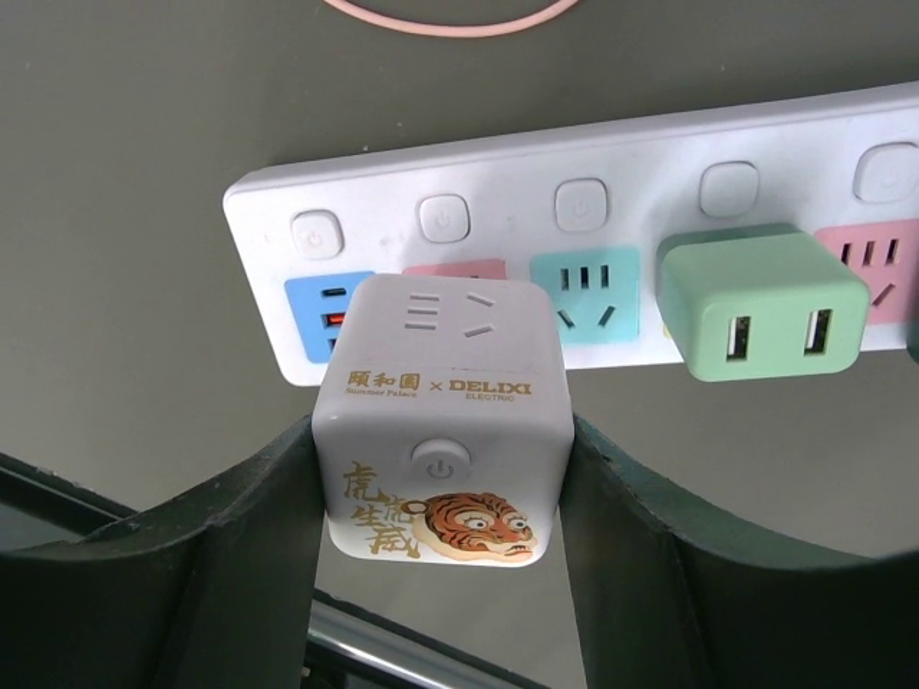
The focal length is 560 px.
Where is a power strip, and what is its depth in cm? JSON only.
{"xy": [569, 208], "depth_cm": 16.7}
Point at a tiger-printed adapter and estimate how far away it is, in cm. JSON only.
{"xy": [445, 424], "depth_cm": 11.6}
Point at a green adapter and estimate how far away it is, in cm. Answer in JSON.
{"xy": [757, 302], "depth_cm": 13.1}
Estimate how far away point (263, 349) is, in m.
0.24
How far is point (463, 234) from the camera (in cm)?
17.5
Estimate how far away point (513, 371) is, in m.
0.12
